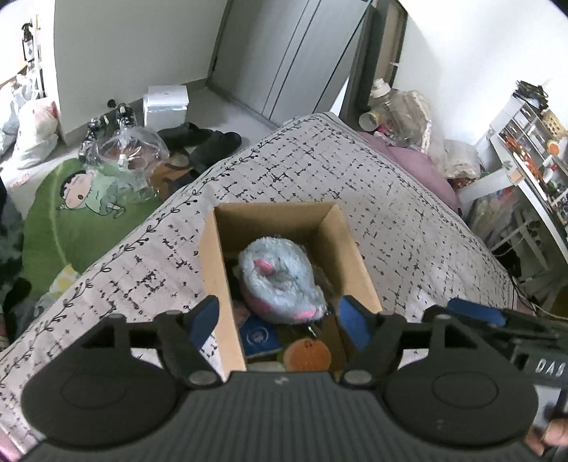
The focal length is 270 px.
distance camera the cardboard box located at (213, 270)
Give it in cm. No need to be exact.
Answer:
approximately 27 centimetres
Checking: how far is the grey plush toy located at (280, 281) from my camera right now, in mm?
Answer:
approximately 261 millimetres
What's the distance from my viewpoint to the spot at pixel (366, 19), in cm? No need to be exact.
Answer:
approximately 51 centimetres
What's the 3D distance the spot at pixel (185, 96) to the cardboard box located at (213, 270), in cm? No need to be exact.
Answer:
approximately 111 centimetres
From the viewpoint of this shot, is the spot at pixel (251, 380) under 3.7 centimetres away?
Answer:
no
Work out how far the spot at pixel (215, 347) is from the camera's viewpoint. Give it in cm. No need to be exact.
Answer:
approximately 28 centimetres
